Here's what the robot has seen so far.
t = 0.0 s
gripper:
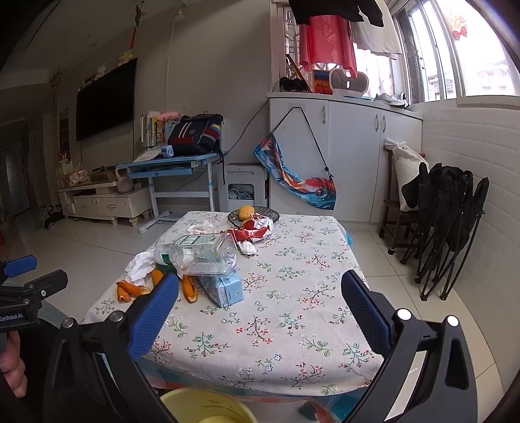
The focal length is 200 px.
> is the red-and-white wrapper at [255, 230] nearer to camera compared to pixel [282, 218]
yes
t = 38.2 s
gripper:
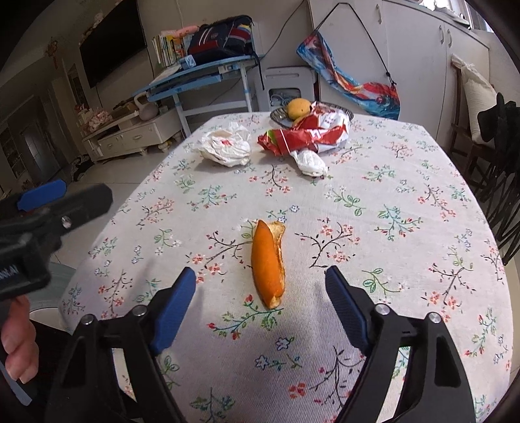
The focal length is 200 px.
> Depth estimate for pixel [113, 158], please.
1.82 m, roughly.
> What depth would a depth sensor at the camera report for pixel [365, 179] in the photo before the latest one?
It's about 1.28 m away.
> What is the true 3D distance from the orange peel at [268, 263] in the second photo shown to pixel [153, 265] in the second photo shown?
approx 0.11 m
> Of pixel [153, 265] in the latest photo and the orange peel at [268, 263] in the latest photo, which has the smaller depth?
The nearer one is the orange peel at [268, 263] in the latest photo.
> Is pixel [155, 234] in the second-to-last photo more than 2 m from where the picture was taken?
no
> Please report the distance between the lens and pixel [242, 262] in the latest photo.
Its depth is about 0.16 m.
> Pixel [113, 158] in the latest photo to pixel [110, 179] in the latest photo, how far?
0.63 m
